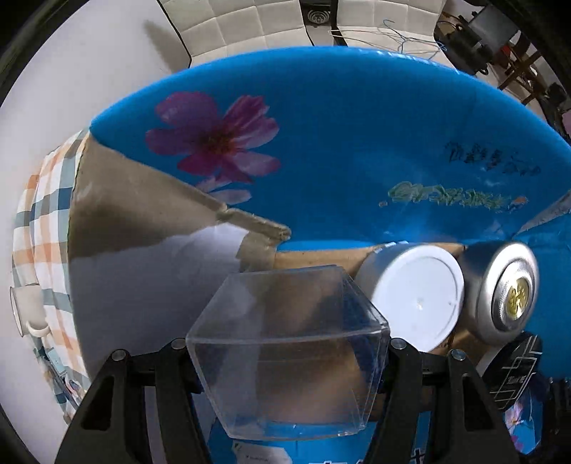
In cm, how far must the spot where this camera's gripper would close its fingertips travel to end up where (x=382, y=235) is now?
7.2

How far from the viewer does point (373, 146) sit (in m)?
0.065

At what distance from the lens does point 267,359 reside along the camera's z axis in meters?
0.066

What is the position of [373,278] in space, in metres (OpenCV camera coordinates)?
(0.047, 0.019, 0.113)

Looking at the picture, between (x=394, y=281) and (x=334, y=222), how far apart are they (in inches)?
1.80

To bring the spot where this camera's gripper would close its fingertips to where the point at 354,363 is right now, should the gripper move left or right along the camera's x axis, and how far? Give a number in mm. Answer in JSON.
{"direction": "right", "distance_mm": 24}

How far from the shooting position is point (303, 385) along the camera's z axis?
0.068 m

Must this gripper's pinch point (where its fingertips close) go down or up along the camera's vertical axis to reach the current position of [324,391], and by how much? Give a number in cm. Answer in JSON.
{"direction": "down", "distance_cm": 2.2}

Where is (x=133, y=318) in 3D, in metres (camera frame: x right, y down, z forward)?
(-0.069, 0.034, 0.075)

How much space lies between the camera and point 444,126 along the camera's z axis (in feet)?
0.164

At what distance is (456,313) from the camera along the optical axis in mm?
99

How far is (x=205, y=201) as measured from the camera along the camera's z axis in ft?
0.320

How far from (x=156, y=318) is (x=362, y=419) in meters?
0.106

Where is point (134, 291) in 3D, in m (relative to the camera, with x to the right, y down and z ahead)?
(-0.067, 0.021, 0.077)

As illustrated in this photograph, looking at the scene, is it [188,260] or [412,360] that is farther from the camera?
[188,260]

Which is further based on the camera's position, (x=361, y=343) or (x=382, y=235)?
(x=382, y=235)

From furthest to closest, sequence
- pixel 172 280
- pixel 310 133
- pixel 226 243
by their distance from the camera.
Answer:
pixel 226 243 → pixel 172 280 → pixel 310 133

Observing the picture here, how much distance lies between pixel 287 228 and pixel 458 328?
164 millimetres

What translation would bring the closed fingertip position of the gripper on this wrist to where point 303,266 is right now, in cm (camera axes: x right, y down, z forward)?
(1.1, -1.9, 1.4)

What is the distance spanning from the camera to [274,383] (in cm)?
6.8

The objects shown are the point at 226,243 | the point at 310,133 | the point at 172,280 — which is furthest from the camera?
the point at 226,243

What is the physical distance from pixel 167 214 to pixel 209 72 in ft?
0.218

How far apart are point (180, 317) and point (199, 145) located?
8.8 centimetres

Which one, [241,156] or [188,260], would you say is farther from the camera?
[188,260]

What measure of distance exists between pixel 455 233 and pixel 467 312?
0.182ft

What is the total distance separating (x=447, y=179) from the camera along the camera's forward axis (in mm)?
74

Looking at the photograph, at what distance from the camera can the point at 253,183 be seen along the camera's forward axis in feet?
0.288
